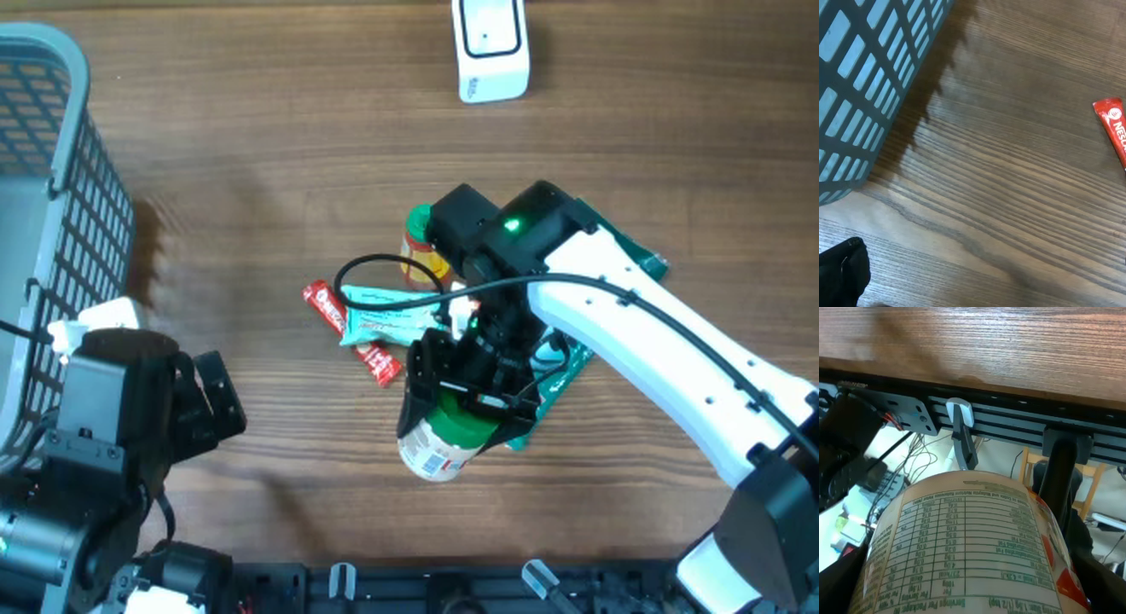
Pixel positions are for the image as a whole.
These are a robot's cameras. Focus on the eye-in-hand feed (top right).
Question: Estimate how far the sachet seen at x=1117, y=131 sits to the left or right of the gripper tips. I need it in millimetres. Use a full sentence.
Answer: The lateral move that lines the hand up with the sachet seen at x=1117, y=131 is 135mm right.

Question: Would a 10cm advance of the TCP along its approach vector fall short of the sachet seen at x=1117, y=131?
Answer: Yes.

